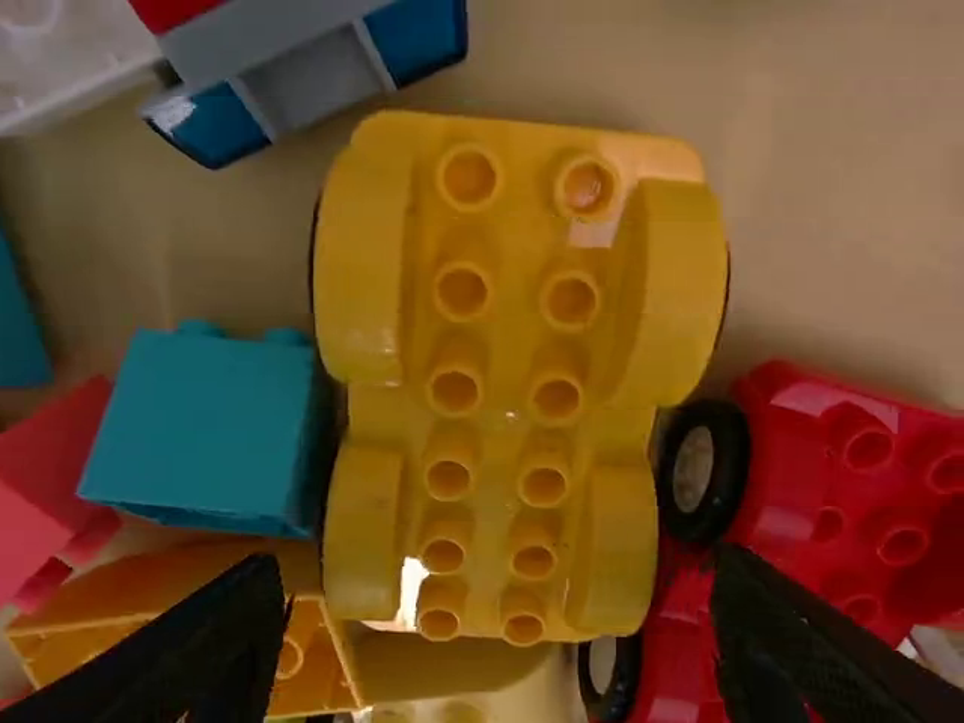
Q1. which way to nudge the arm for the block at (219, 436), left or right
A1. Left

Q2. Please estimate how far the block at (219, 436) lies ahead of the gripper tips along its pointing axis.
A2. About 1.0 cm

